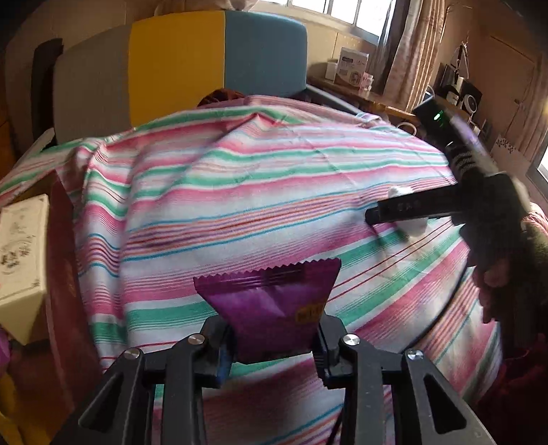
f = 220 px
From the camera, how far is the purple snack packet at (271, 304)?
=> Roughly 7.3 centimeters.
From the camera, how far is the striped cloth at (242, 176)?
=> Roughly 24.6 centimeters.
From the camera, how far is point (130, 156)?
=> Roughly 26.6 centimeters.
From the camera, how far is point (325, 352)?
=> Roughly 7.3 centimeters.
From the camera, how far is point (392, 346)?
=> Roughly 12.5 centimeters.
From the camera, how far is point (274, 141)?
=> Roughly 32.7 centimeters.
